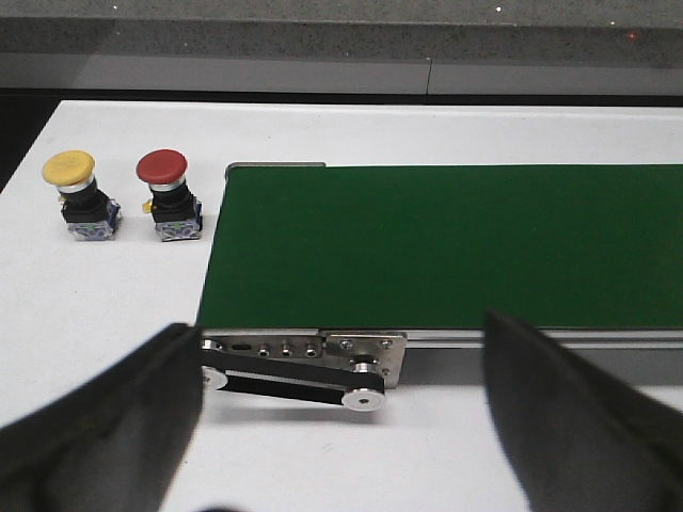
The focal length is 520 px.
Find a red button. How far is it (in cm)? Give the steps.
Position in the image: (160, 168)
Edge pixels: (137, 166), (186, 166)
Size in the image = 186 − 137 = 49 px
Actual size ≈ 3.7 cm
Distance = focal length × actual size ÷ size in the image = 520 × 3.7 ÷ 49 = 39.3 cm
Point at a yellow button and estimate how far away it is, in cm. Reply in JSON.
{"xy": [67, 168], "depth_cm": 41.0}
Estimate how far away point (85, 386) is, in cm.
8.1
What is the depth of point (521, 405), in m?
0.100
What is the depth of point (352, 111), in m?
0.588
